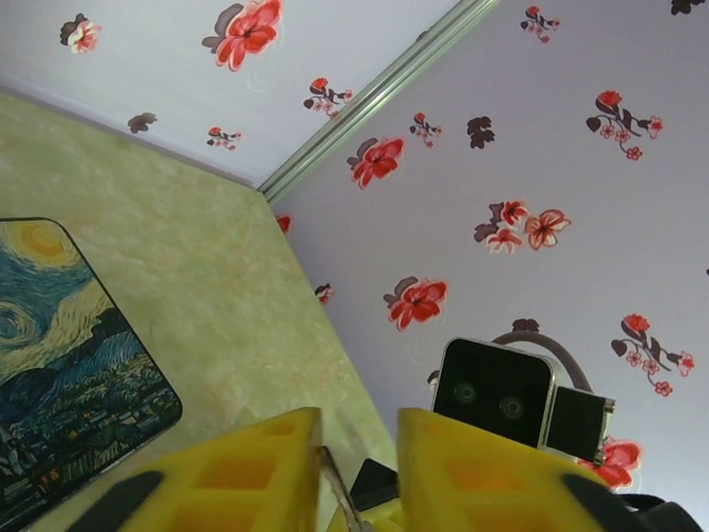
> Which object has the greater depth, the point at (591, 137) or the point at (336, 447)?
The point at (591, 137)
> Guess how far the point at (577, 357) is from the lens.
25.8 inches
> What's the distance to the point at (665, 222) from the camera position?
24.4 inches
> Estimate how far the point at (577, 357) lies from the point at (363, 22) in the physical scene.
24.2 inches
> Estimate the distance from the camera to the point at (57, 252).
12.0 inches
> camera to the point at (686, 274) distance pls
23.8 inches
> What's the z-distance of the point at (363, 22) from the camera?
26.8 inches
